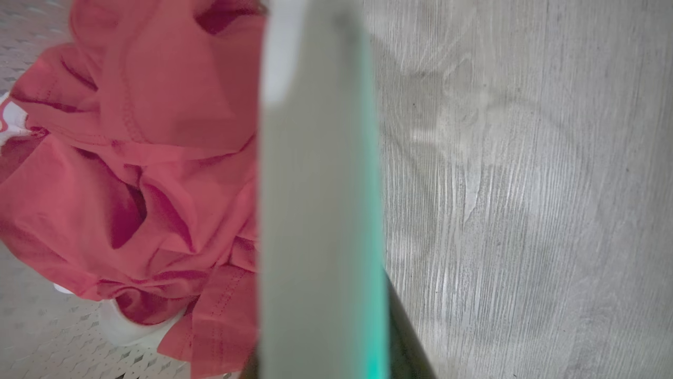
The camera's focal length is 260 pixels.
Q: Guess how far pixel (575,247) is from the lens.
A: 0.242 m.
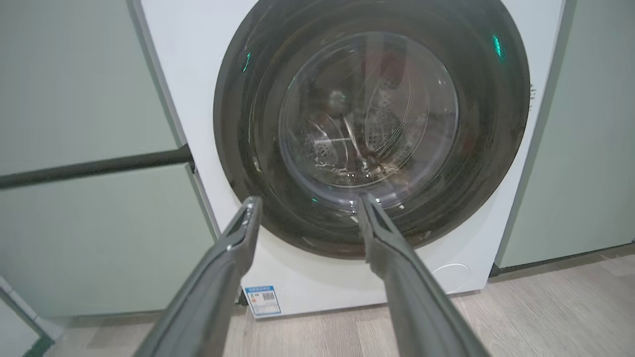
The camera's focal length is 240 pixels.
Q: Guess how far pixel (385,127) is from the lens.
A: 0.433 m.
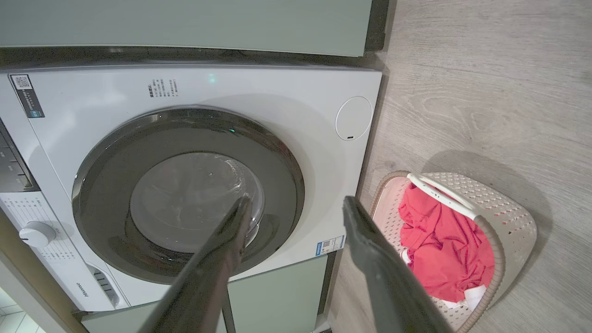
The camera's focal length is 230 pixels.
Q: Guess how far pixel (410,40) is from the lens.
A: 0.504 m.
